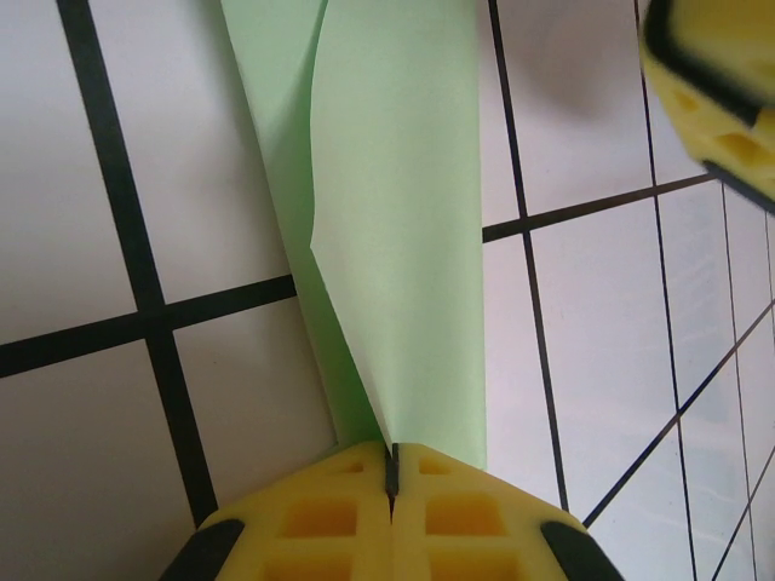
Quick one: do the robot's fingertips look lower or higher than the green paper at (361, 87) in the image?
lower
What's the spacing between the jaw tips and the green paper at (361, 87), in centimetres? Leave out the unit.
7.3
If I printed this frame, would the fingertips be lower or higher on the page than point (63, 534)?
higher
